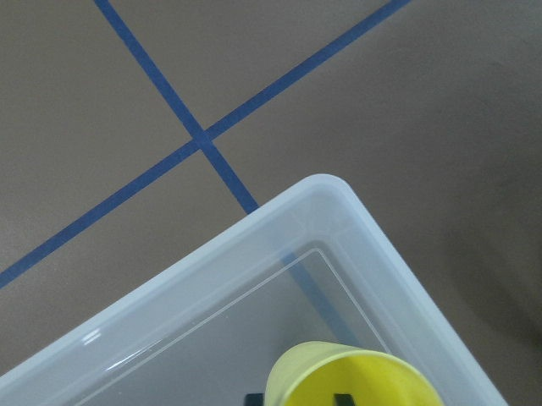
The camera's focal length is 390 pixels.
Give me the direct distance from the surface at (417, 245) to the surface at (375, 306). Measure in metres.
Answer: 0.048 metres
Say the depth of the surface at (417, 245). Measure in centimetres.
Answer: 25.5 centimetres
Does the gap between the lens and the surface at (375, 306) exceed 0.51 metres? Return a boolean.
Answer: False
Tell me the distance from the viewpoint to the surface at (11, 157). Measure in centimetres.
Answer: 29.7 centimetres
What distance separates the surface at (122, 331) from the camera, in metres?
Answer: 0.200 metres
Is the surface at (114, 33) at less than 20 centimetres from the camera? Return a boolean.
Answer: False
